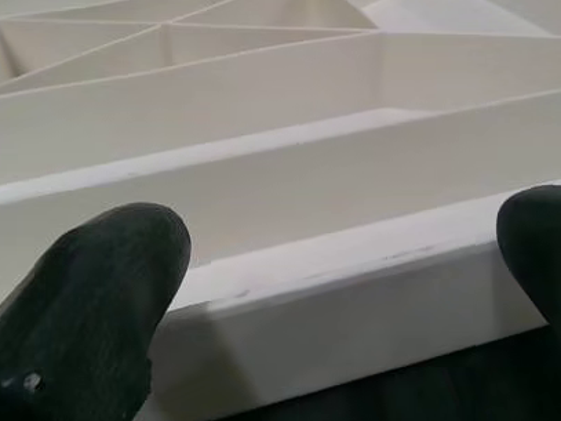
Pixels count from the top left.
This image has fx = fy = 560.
Operator: Estimate depth: point (538, 271). In centimeters, please. Reply in plain English.
Robot: I'd estimate 9.2 cm.
Operator: What's the depth of point (448, 420) in this frame in centimeters? Reply in plain English.
Robot: Roughly 12.0 cm from the viewpoint.
Operator: Between point (484, 308) and point (168, 283), which is nearer the lens? Reply in plain English.
Robot: The closer one is point (168, 283).
